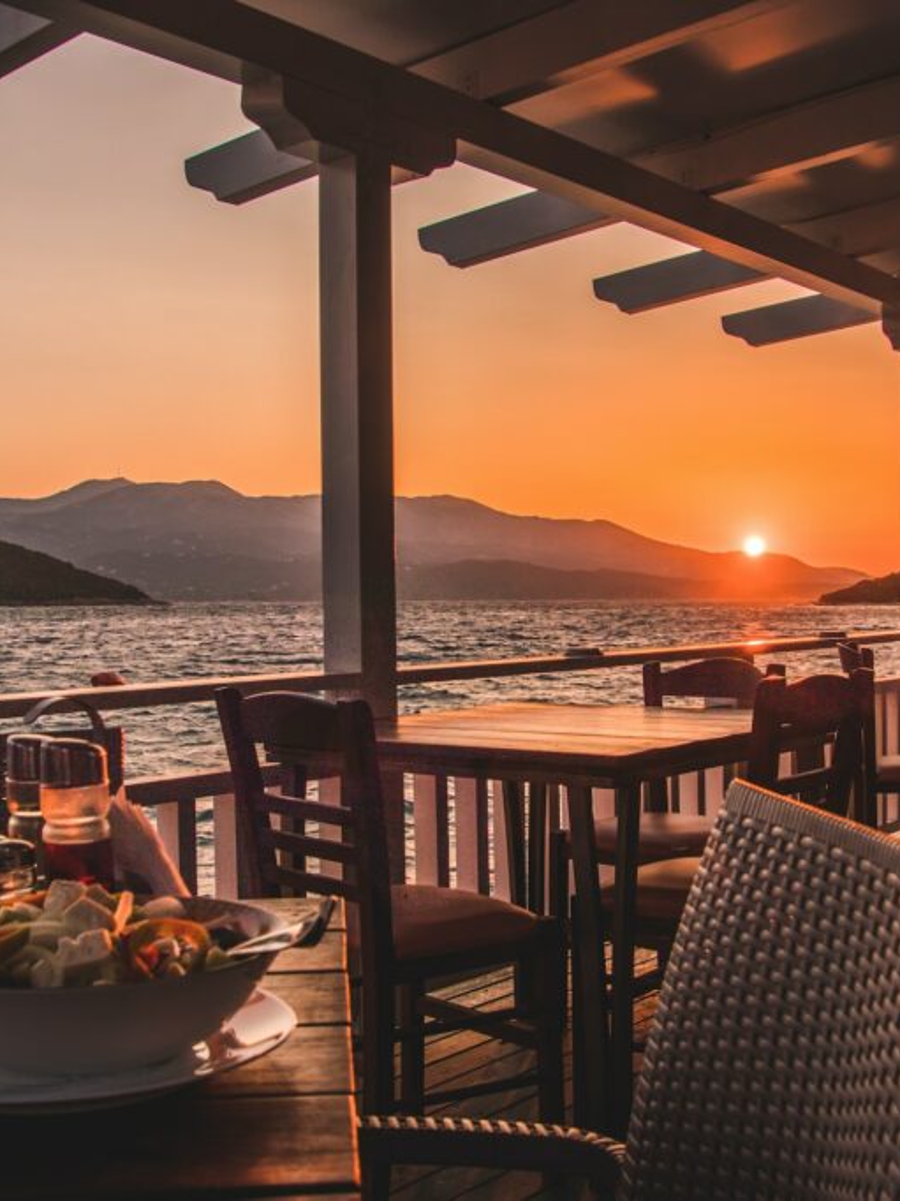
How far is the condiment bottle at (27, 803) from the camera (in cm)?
129.0
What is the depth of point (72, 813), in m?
1.24
